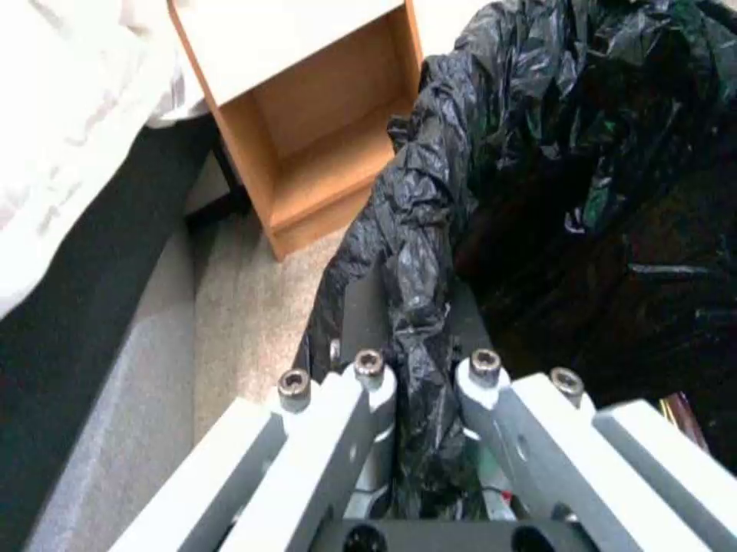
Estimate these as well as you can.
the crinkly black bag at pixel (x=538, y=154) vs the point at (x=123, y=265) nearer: The crinkly black bag at pixel (x=538, y=154)
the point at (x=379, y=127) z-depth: 92.1 cm
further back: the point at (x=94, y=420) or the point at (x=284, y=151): The point at (x=284, y=151)
